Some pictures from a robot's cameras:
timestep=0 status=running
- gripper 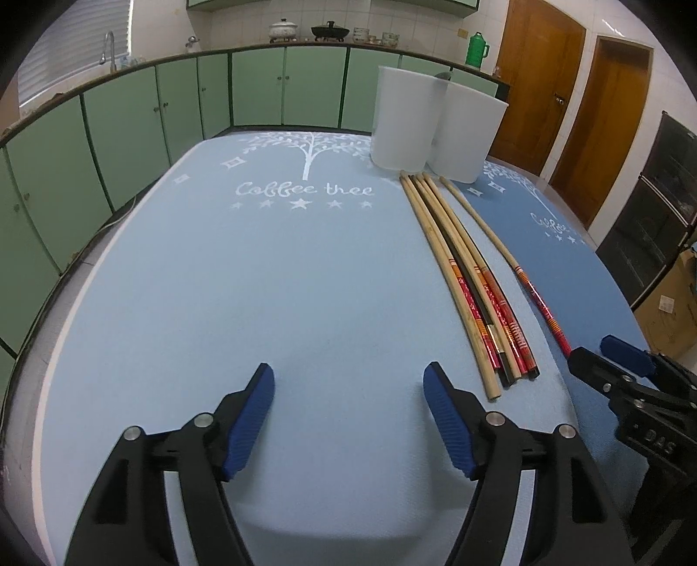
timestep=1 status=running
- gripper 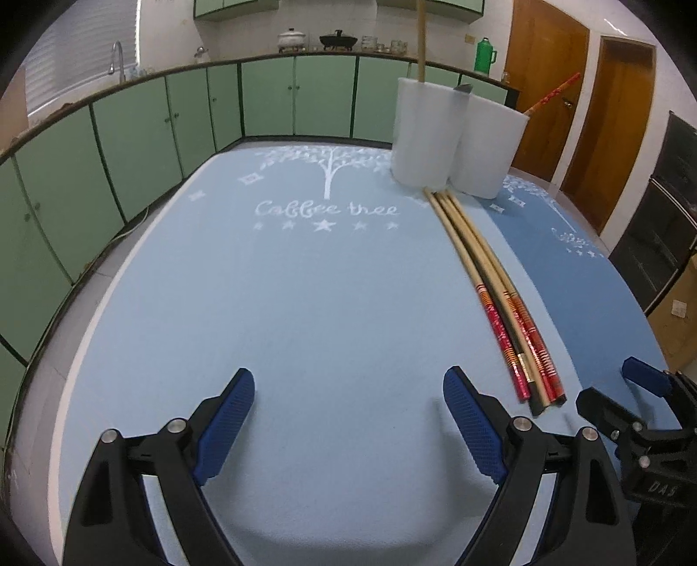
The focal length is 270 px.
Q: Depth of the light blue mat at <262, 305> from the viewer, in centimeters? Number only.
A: 15.7
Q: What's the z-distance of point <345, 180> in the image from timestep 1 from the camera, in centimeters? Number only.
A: 27.5
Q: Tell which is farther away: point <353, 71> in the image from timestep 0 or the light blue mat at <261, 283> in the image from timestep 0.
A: point <353, 71> in the image from timestep 0
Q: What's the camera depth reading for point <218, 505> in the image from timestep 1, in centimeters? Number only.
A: 8.1
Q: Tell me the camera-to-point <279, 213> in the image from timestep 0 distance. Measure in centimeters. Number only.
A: 20.6
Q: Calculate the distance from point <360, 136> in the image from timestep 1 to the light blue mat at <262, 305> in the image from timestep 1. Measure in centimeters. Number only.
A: 206.6
